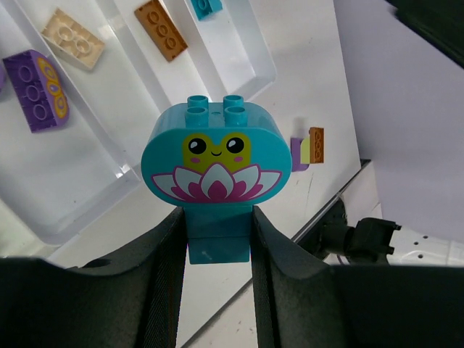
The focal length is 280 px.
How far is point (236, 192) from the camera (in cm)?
12.3
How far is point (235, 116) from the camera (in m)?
0.110
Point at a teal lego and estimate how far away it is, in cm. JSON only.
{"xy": [216, 159], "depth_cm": 11.3}
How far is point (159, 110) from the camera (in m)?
0.341
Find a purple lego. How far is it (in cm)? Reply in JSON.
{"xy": [32, 75], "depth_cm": 23.1}
